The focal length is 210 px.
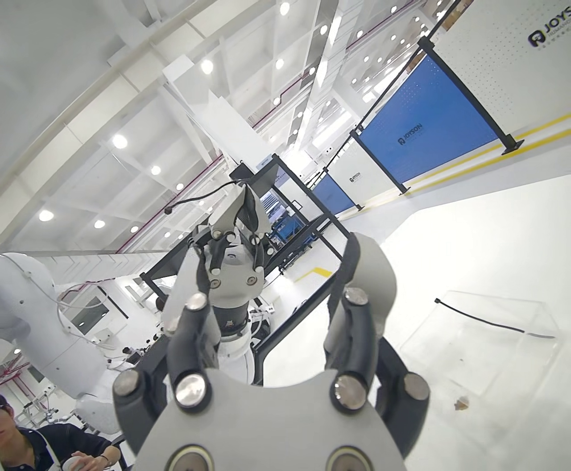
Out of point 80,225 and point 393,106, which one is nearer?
point 393,106

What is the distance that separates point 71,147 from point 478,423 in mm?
3243

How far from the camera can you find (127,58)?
216.4 centimetres

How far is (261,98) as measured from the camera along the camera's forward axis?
407.9 cm

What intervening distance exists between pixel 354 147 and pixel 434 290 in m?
3.512

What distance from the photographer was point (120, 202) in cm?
365.7

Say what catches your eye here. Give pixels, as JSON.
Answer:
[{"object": "clear tray", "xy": [490, 361]}]

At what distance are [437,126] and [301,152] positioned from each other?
319.0cm

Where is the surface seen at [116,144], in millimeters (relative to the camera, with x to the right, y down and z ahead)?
(-2188, -1204, 2833)

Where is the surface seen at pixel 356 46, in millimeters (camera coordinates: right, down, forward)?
(1558, -3706, 4005)

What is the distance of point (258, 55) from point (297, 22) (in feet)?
2.733

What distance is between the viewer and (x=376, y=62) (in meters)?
4.781

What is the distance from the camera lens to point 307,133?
5025 millimetres

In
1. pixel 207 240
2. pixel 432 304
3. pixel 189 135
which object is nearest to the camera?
pixel 207 240

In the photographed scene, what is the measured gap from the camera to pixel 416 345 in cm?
25.8

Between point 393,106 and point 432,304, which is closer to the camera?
point 432,304

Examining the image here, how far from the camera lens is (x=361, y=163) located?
345.5 cm

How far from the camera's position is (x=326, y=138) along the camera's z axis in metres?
4.947
